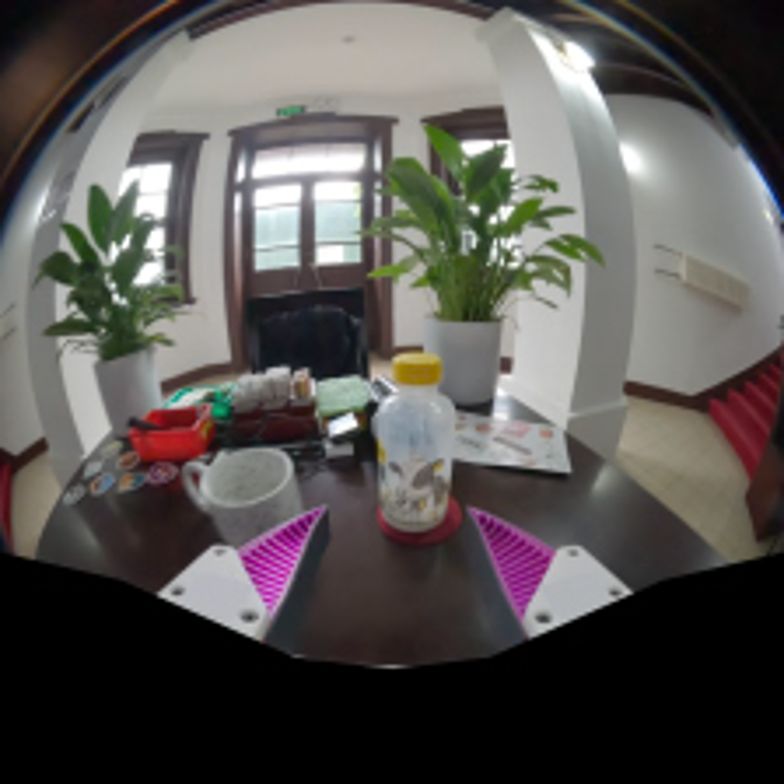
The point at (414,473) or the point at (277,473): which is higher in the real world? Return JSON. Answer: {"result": "point at (414,473)"}
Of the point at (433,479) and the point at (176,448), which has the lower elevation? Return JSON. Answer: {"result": "point at (176,448)"}
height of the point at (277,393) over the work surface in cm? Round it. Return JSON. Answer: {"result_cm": 6}
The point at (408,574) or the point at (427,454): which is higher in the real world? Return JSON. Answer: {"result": "point at (427,454)"}
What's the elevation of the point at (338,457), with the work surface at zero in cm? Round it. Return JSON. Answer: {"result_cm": 0}
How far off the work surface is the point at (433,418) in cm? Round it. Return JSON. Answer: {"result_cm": 13}
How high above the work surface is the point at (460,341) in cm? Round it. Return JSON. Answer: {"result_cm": 13}
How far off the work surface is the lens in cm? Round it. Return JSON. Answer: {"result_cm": 23}
